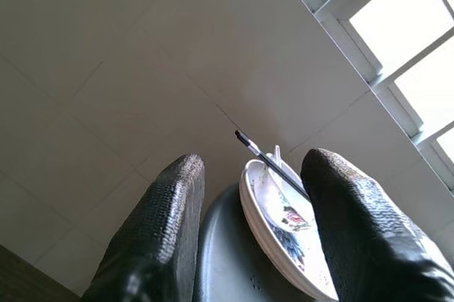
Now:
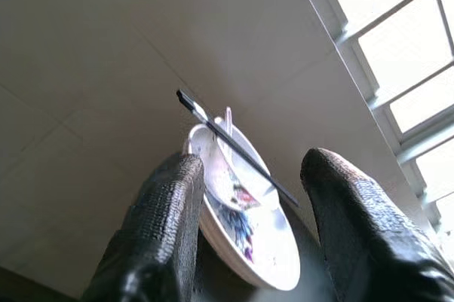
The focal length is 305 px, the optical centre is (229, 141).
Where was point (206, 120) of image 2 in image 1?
[259, 152]
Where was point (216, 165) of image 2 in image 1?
[268, 190]
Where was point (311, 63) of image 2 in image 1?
[349, 104]
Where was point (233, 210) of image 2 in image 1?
[285, 232]
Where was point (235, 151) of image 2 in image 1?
[284, 179]
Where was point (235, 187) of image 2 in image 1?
[285, 208]
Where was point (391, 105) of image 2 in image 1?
[438, 139]
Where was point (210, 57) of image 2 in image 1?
[259, 106]
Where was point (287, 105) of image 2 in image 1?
[331, 143]
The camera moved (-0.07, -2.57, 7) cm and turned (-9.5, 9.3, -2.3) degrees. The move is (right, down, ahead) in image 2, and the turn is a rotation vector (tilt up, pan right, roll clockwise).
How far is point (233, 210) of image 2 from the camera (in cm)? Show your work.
Same point in image 1: (285, 232)
Lens distortion: small
Without the rotation = (285, 232) rotated by (9.5, -9.3, 2.3) degrees = (231, 179)
Parallax in y = 179 - 210 = -31 px
Pixels from centre = 179 - 141 = 38 px
Depth = (focal length * move down - pixels from centre * move ahead) / parallax = (305 * (-2.57) - 38 * 7) / (-31) = (-783.85 - 266) / (-31) = -1049.85 / (-31) = 33.9 cm
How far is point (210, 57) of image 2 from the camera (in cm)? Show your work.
Same point in image 1: (259, 106)
Lens distortion: small
Without the rotation = (259, 106) rotated by (9.5, -9.3, 2.3) degrees = (212, 54)
Parallax in y = 54 - 57 = -3 px, too small to triangulate
Depth ~ 47.5 cm
